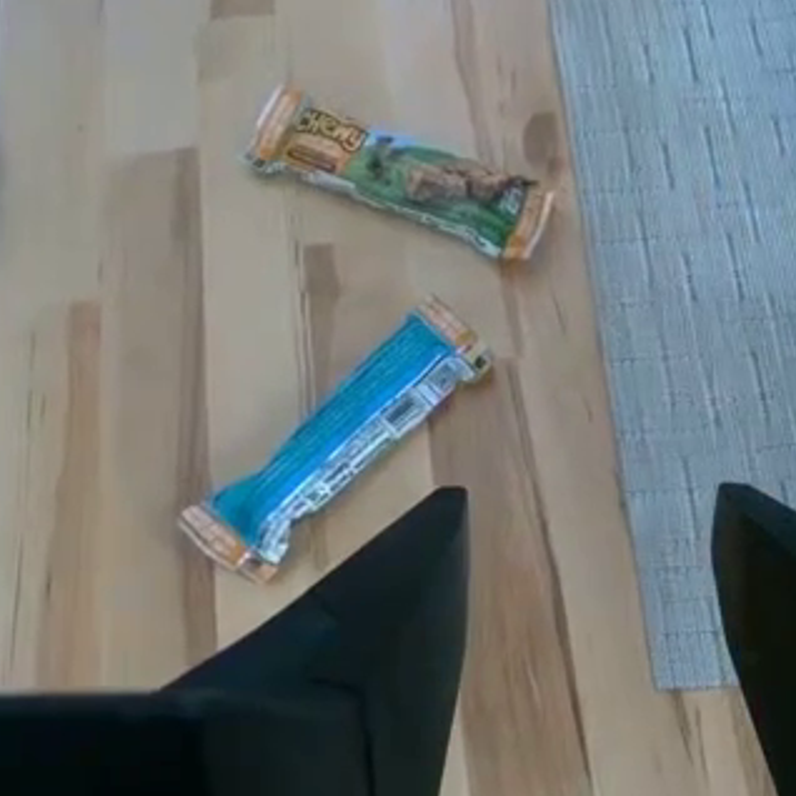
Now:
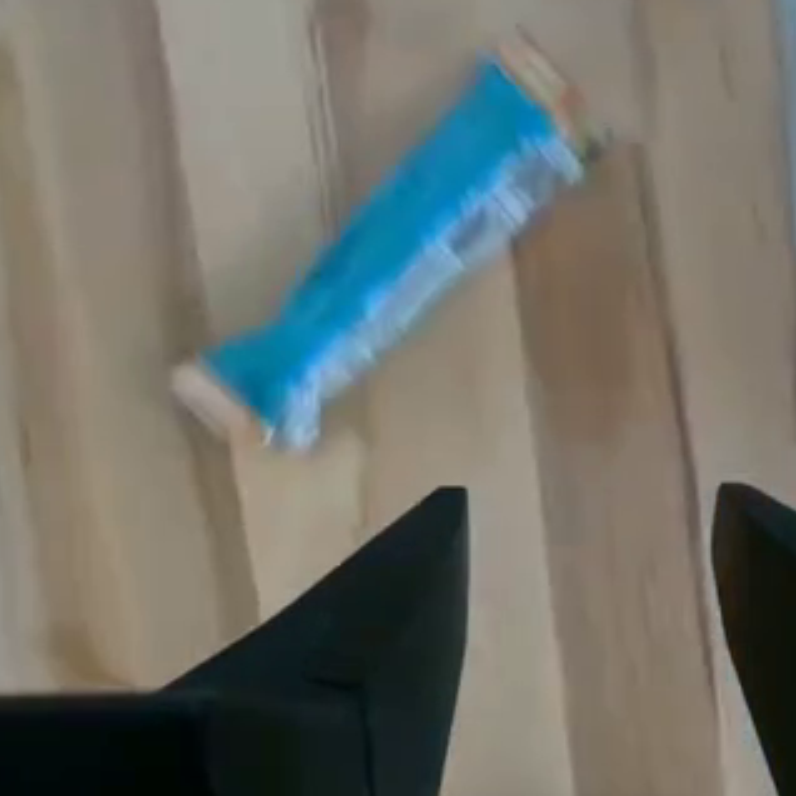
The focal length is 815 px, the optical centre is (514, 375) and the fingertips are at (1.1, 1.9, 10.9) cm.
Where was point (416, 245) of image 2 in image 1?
[364, 415]
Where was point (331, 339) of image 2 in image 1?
[304, 476]
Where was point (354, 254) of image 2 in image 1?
[323, 421]
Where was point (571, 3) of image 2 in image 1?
[466, 284]
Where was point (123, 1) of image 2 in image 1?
[181, 279]
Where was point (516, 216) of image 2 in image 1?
[431, 401]
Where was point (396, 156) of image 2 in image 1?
[353, 366]
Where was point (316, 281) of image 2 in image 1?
[295, 440]
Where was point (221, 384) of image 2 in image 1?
[217, 515]
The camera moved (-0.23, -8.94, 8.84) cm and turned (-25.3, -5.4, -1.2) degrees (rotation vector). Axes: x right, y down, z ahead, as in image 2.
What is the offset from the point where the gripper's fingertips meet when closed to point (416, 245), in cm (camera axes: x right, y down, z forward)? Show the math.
Match in image 1: (364, 415)
Lens distortion: small
With the camera's turn undone = (364, 415) rotated by (25.3, 5.4, 1.2) degrees = (438, 37)
Parallax in y = 37 - 245 = -208 px
Pixels from centre = 37 - 375 = -338 px
Depth = (focal length * move down - pixels from centre * move ahead) / parallax = (815 * (-8.94) - (-338) * 8.84) / (-208) = (-7286.1 - (-2987.92)) / (-208) = -4298.18 / (-208) = 20.7 cm
Right of the camera = (x - centre x) * depth / focal length = (416 - 514) * 20.7 / 815 = -2.5 cm
Down from the camera = (y - centre y) * depth / focal length = (245 - 375) * 20.7 / 815 = -3.3 cm
From the fingertips = (right, down, depth) - fingertips = (-2.5, -3.3, 20.7) - (1.1, 1.9, 10.9) = (-3.6, -5.2, 9.8) cm
Is that point where the fingertips would close? no
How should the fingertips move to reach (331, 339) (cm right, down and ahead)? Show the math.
Match in image 1: (304, 476)
Lens distortion: small
With the camera's turn undone = (304, 476) rotated by (25.3, 5.4, 1.2) degrees = (380, 104)
Parallax in y = 104 - 339 = -235 px
Pixels from centre = 104 - 375 = -271 px
Depth = (focal length * move down - pixels from centre * move ahead) / parallax = (815 * (-8.94) - (-271) * 8.84) / (-235) = (-7286.1 - (-2395.64)) / (-235) = -4890.46 / (-235) = 20.8 cm
Right of the camera = (x - centre x) * depth / focal length = (331 - 514) * 20.8 / 815 = -4.7 cm
Down from the camera = (y - centre y) * depth / focal length = (339 - 375) * 20.8 / 815 = -0.9 cm
From the fingertips = (right, down, depth) - fingertips = (-4.7, -0.9, 20.8) - (1.1, 1.9, 10.9) = (-5.8, -2.8, 9.9) cm
Is that point where the fingertips would close? no
